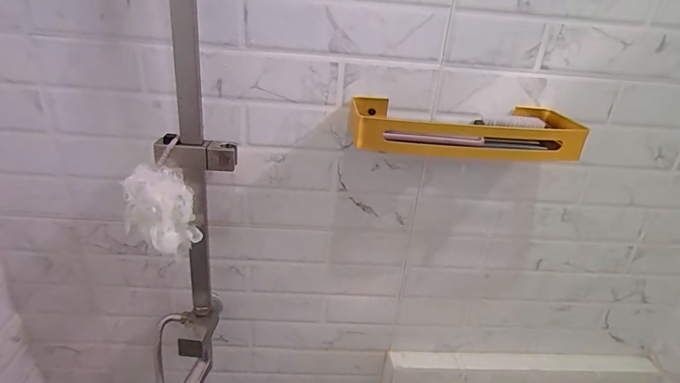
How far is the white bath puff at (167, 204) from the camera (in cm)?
58.4
